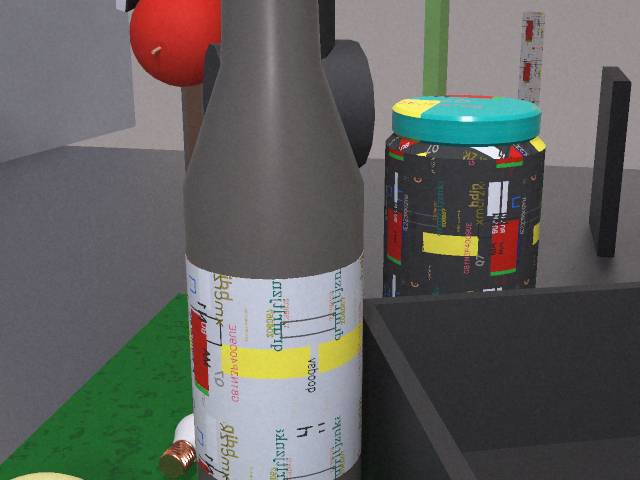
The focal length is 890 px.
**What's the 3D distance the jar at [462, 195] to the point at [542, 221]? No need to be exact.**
~3408mm

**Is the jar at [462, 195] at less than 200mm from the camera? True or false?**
false

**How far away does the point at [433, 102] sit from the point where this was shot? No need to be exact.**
~476mm

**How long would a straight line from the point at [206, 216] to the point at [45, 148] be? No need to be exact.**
~5176mm

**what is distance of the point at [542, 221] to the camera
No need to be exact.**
~3736mm

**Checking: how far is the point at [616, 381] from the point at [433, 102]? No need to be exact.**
~174mm

